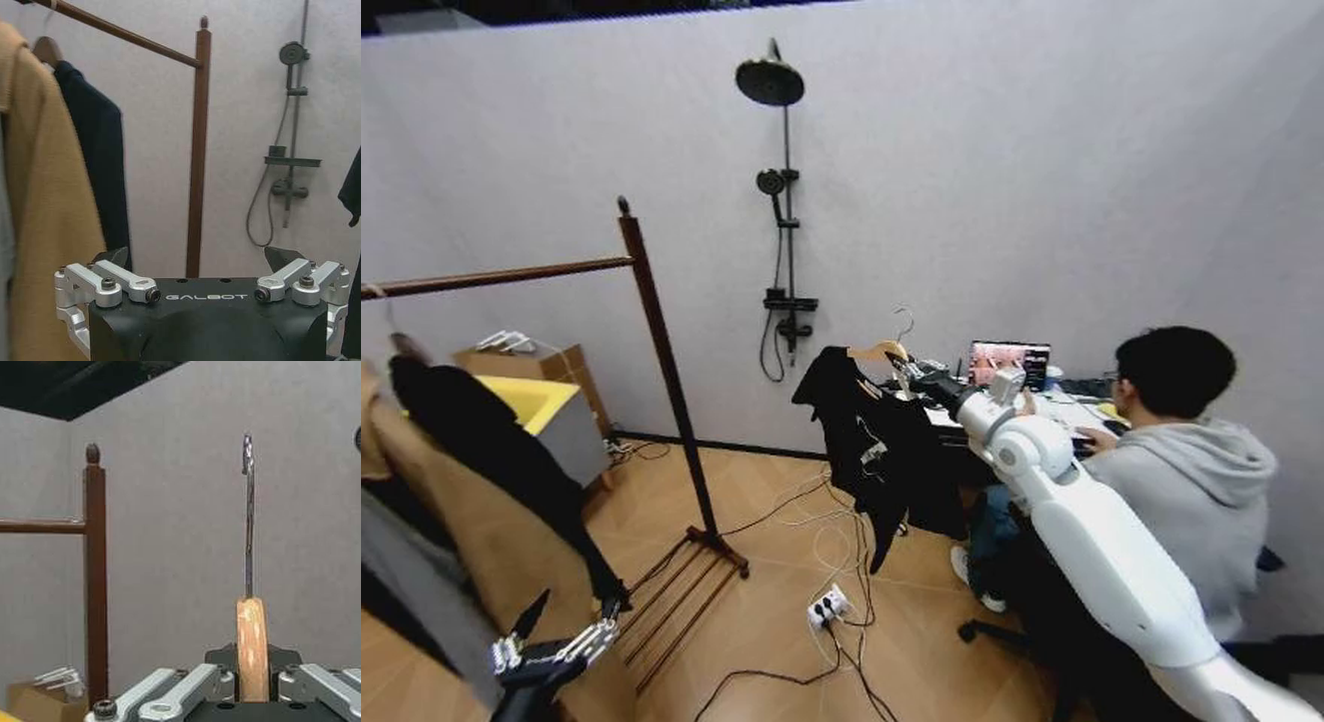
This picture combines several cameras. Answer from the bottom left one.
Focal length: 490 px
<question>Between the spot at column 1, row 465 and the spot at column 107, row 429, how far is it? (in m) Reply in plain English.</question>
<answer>It comes to 0.54 m.</answer>
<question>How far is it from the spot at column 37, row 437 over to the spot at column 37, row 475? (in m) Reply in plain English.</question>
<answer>Straight line: 0.19 m.</answer>
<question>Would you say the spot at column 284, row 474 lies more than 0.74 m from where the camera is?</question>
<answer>Yes</answer>
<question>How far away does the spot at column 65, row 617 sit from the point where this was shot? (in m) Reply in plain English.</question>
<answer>I'd estimate 2.55 m.</answer>
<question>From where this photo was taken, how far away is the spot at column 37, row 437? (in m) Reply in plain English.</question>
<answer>I'd say 2.53 m.</answer>
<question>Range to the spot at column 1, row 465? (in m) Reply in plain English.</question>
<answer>Estimated at 2.44 m.</answer>
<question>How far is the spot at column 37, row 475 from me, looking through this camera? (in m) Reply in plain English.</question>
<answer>Looks like 2.52 m.</answer>
